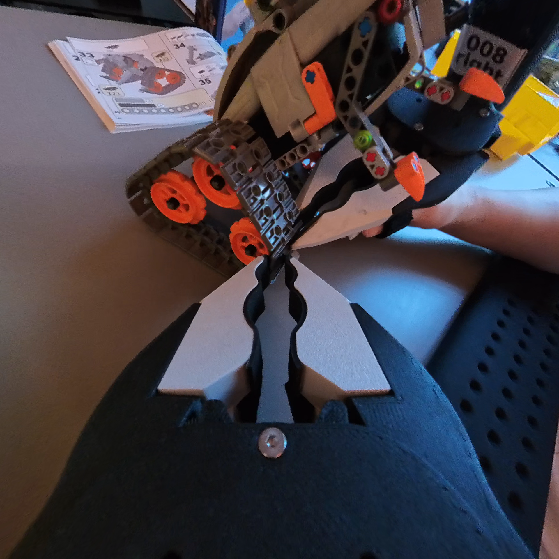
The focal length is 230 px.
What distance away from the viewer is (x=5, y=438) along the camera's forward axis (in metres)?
0.102

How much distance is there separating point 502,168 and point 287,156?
24.45 inches

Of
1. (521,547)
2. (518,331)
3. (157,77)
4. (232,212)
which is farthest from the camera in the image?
(157,77)

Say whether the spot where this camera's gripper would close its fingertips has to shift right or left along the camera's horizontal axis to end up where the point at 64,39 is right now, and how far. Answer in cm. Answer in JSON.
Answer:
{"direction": "left", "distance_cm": 21.3}

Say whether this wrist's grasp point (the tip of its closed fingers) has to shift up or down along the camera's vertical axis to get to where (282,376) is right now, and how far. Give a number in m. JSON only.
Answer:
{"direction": "down", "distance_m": 0.078}

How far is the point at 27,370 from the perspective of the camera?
11.4 centimetres

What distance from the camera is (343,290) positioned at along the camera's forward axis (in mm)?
204

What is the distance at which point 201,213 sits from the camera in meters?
0.142

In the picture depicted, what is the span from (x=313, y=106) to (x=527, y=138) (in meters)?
0.650

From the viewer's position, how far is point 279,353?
159mm

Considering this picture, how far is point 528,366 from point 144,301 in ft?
1.026

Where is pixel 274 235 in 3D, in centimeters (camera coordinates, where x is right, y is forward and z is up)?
(-0.3, 13.3, 2.5)

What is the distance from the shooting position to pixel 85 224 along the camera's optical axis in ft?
0.510

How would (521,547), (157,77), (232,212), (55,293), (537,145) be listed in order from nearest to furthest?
(521,547) → (55,293) → (232,212) → (157,77) → (537,145)

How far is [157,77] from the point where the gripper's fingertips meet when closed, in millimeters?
251

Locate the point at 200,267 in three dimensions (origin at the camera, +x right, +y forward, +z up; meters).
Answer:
(-0.057, 0.169, 0.008)

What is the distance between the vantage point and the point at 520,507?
5.57 inches

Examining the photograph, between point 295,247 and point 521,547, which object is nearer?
point 521,547

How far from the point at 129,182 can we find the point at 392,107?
6.90 inches

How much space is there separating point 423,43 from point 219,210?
154 mm

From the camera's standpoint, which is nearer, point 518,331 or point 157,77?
point 518,331

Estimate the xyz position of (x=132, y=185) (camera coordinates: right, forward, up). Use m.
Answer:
(-0.084, 0.134, 0.054)

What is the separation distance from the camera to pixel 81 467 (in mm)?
50

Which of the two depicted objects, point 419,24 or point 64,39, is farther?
point 64,39

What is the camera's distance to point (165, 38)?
264 millimetres

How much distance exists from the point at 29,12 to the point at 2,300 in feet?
1.037

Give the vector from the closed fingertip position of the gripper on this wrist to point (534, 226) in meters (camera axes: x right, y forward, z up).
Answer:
(0.271, 0.096, 0.042)
